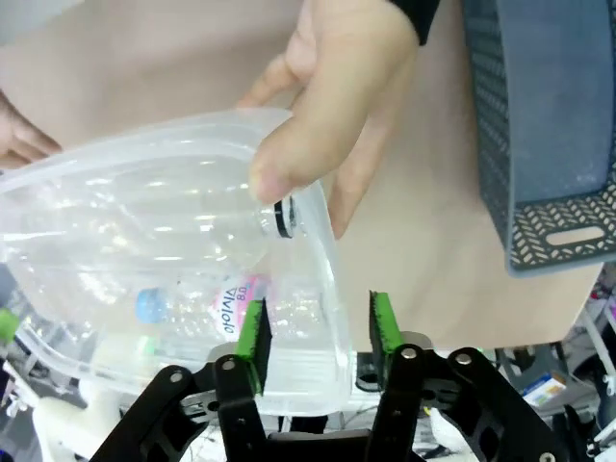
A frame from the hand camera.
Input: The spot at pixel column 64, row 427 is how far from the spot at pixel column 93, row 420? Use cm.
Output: 7.7 cm
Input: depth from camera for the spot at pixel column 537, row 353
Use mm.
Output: 1440 mm
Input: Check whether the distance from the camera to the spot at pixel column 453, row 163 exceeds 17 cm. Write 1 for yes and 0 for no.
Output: 1
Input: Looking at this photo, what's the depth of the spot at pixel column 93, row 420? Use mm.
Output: 614 mm
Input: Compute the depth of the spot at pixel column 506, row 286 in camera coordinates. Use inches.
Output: 18.4 in
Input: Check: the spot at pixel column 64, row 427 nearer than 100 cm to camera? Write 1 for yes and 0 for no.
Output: 1
